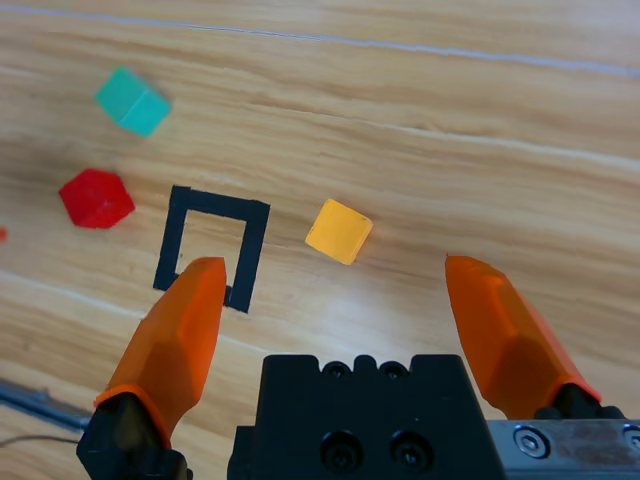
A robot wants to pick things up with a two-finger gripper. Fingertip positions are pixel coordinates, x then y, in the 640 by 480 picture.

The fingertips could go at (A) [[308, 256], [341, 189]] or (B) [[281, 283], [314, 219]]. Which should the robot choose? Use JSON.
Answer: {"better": "A", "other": "finger_hits_object"}

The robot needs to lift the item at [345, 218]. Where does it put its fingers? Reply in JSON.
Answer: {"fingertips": [[313, 216], [377, 251]]}

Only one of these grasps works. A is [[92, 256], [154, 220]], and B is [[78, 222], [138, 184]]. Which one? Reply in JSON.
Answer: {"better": "B", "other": "misses"}

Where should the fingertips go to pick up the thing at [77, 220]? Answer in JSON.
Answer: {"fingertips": [[103, 243], [113, 158]]}

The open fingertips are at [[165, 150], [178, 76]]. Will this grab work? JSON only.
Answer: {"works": false, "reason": "slips"}

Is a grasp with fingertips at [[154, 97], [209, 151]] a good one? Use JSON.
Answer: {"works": false, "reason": "finger_hits_object"}

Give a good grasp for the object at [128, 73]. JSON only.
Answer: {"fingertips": [[143, 146], [158, 74]]}

